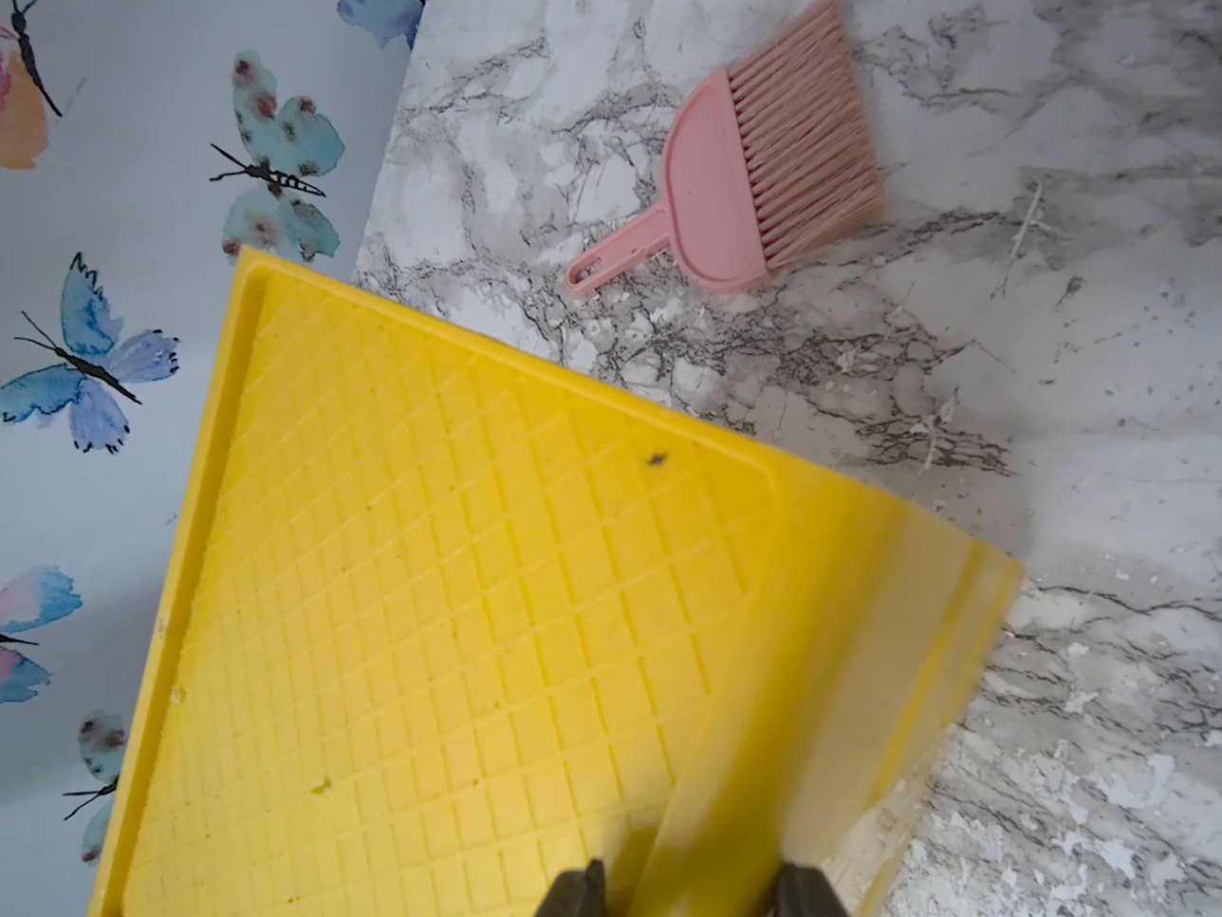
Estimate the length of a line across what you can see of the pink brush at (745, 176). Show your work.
Actual size ≈ 18.5 cm
Edge pixels: (574, 293), (861, 99)
Apparent size = √((861 − 574)² + (293 − 99)²) = 346 px
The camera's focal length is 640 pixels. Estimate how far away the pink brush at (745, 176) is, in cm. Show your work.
Depth = focal length × actual size ÷ apparent size = 640 × 18.5 ÷ 346 = 34.2 cm
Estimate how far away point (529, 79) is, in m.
0.446
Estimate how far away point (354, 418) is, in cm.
14.3
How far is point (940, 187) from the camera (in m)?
0.293
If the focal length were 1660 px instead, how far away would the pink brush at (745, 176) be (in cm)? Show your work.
Depth = focal length × actual size ÷ apparent size = 1660 × 18.5 ÷ 346 = 88.8 cm
